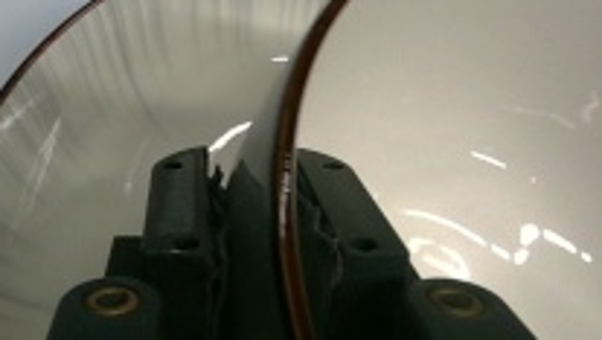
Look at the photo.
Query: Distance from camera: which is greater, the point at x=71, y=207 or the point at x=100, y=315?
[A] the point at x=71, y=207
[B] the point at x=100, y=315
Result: [A] the point at x=71, y=207
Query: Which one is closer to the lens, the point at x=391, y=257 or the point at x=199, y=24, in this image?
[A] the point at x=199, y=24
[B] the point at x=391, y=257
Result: [B] the point at x=391, y=257
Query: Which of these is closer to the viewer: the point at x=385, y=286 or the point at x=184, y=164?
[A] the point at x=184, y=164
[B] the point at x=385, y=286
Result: [B] the point at x=385, y=286
